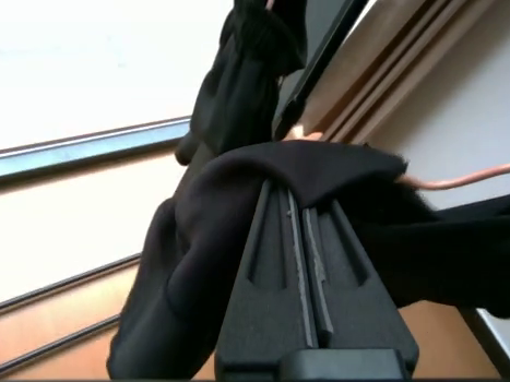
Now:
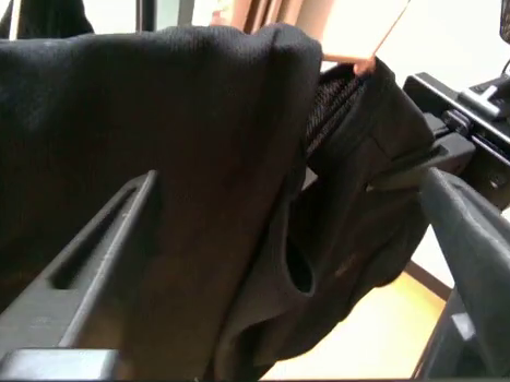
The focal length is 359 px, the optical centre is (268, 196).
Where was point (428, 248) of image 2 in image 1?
hidden
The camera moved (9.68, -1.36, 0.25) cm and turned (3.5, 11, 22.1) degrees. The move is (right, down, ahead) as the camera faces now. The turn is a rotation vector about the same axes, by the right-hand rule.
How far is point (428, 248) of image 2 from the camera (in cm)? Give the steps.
Match in image 1: hidden, so can't triangulate
Depth ≈ 150.6 cm
